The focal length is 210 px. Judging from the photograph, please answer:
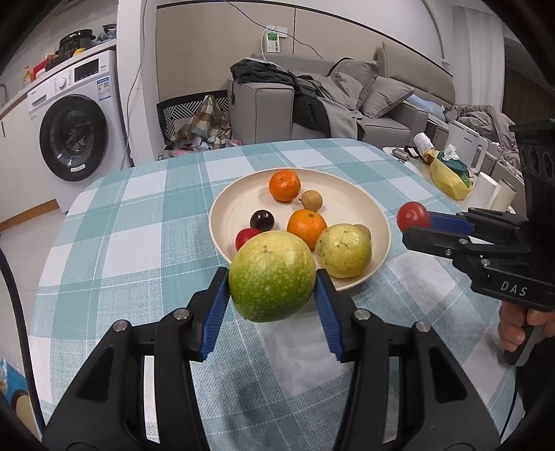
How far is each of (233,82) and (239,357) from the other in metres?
1.30

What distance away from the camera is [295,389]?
0.11 metres

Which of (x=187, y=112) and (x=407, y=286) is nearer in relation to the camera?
(x=407, y=286)

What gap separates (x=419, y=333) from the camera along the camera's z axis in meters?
0.06

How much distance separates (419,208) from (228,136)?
4.536ft

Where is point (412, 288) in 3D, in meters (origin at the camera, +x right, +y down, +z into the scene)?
(0.147, 0.076, 0.178)

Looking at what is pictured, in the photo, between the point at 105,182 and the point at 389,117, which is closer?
the point at 105,182

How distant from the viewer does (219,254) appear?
210mm

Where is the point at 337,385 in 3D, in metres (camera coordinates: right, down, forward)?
(0.048, 0.124, 0.114)

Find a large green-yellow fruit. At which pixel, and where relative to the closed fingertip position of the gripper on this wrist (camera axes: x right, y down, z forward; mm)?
(272, 276), offset (1, -8, -37)

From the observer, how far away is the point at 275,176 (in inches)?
10.51

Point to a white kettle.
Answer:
(467, 144)

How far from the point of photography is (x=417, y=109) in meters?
1.13

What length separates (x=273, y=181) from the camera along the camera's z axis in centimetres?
26.4

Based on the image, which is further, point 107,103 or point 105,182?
point 107,103

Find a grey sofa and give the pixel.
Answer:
(264, 112)

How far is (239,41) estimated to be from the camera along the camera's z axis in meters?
1.14

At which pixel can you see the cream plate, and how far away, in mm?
(378, 215), 231 mm

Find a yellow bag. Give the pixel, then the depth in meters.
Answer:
[449, 175], 0.472 meters

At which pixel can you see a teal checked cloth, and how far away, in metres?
[139,226], 0.234 metres

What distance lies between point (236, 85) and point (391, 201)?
3.518ft

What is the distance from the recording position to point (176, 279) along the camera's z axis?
0.18m

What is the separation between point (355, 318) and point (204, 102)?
1578mm
